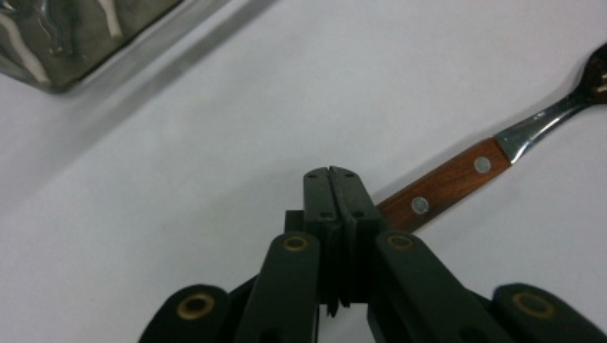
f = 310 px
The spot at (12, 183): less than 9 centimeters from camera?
nope

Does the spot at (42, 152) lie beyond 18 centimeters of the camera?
nope

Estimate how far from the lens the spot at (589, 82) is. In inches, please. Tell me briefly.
The spot at (589, 82) lies at roughly 4.8 inches from the camera.

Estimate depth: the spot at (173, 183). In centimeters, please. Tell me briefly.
Relative to the camera, the spot at (173, 183) sits at a depth of 12.1 centimeters.

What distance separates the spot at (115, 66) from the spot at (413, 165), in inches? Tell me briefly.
Measured in 3D, the distance from the spot at (115, 66) to the spot at (413, 165) is 5.0 inches.

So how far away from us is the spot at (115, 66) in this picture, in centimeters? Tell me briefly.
Along the camera's viewing axis, the spot at (115, 66) is 12.8 centimeters out.

